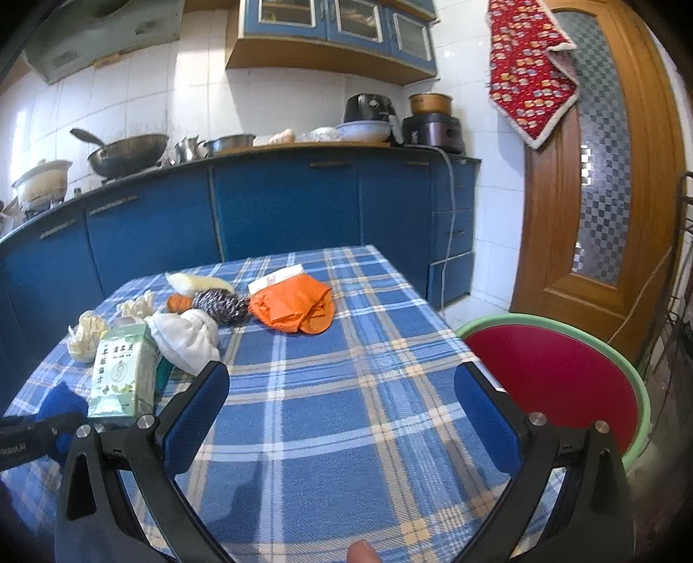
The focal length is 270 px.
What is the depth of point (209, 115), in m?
0.898
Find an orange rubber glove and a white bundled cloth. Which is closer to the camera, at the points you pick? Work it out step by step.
Orange rubber glove: at (297, 303), depth: about 26.3 cm
White bundled cloth: at (186, 339), depth: about 18.2 cm
Comparison: 18.2 < 26.3
Closer to the camera: white bundled cloth
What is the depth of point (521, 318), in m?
0.278
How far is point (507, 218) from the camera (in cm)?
114.0
